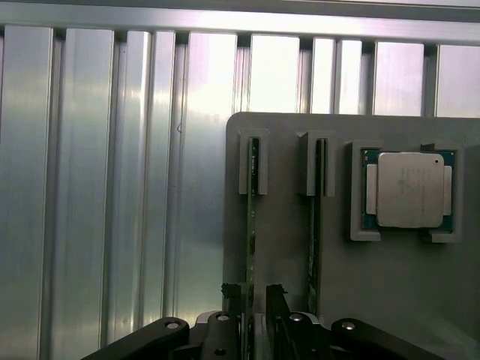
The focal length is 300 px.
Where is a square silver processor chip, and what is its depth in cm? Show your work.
Pixel: (410, 176)
Edge pixels: (410, 152), (410, 227)
Apparent span = 227 - 152 = 75 px
Physical span: about 4.3 cm
Distance from the camera = focal length * physical span / apparent span = 300 * 4.3 / 75 = 17.2 cm
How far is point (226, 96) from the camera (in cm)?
18.7
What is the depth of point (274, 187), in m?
0.180
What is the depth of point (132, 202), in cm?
18.8
